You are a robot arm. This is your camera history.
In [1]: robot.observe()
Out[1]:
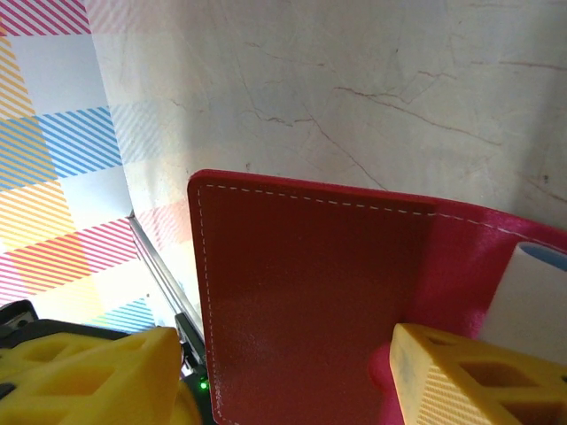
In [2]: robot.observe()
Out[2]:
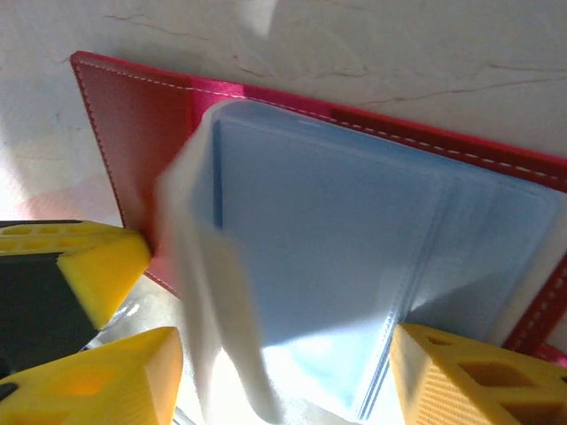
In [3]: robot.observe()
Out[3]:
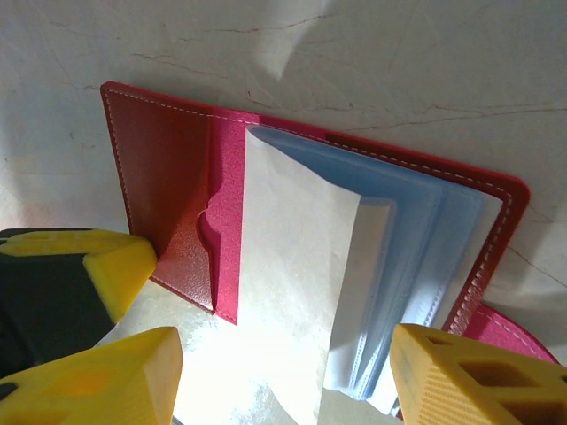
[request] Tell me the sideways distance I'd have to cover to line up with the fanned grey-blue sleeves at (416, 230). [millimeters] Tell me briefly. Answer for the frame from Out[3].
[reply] Best guess: 39 mm right.
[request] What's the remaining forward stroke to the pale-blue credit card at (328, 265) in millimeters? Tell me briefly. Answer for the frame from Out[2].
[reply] Approximately 14 mm.
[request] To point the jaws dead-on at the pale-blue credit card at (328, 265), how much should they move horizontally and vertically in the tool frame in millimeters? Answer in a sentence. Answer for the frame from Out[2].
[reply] Correction is 12 mm right and 16 mm up.
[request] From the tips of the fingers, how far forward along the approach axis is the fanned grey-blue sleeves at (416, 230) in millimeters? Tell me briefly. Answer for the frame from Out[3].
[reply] 22 mm ahead.
